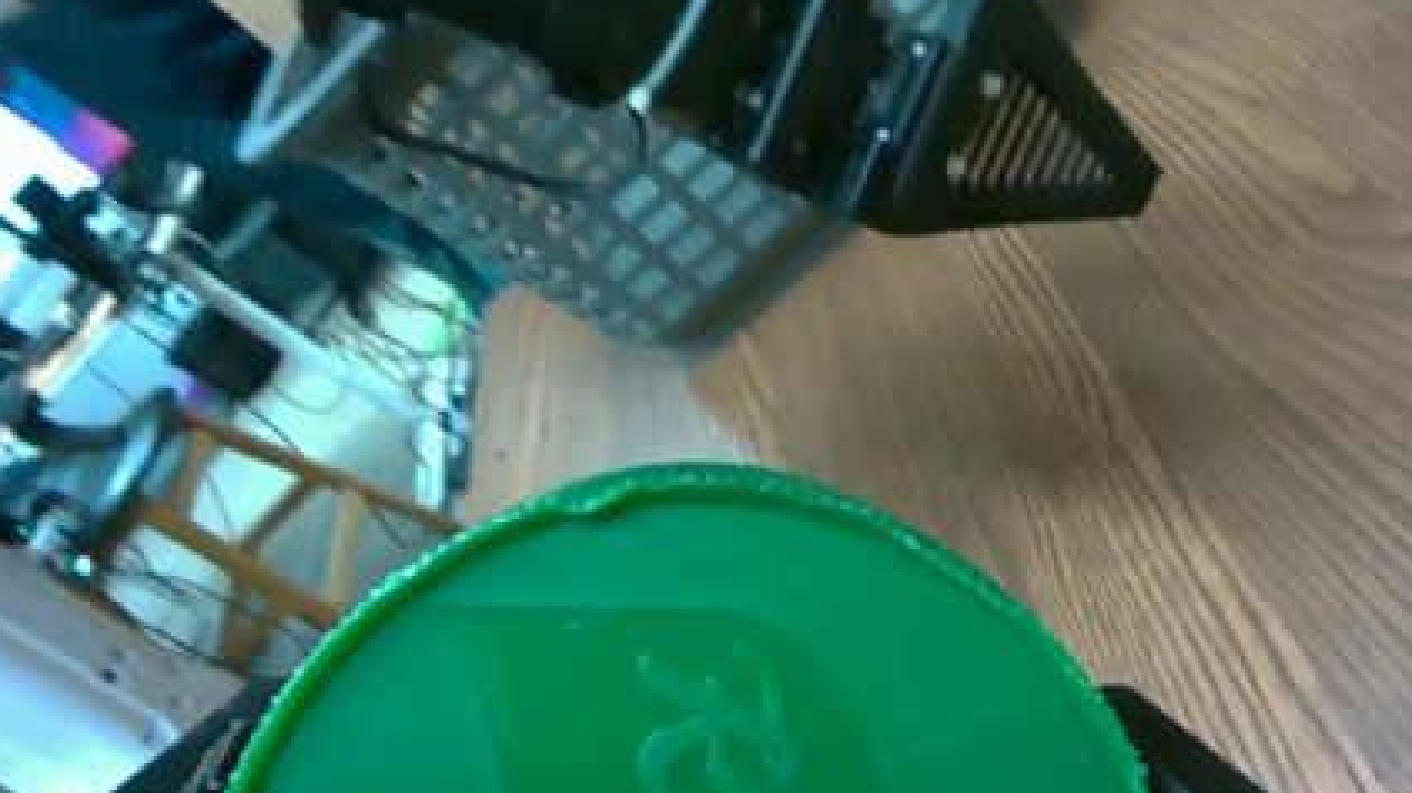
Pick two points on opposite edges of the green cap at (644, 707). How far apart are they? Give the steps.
Actual size: about 5.8 cm
Endpoints: (272, 707), (1109, 707)
Size in the image = 1109 - 272 = 837 px
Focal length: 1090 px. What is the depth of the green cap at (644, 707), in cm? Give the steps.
Depth = focal length * actual size / size in the image = 1090 * 5.8 / 837 = 7.6 cm
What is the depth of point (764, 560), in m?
0.076
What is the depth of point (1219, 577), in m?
0.376
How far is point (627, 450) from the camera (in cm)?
67.5
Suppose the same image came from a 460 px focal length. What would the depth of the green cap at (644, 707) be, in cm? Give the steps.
Depth = focal length * actual size / size in the image = 460 * 5.8 / 837 = 3.2 cm
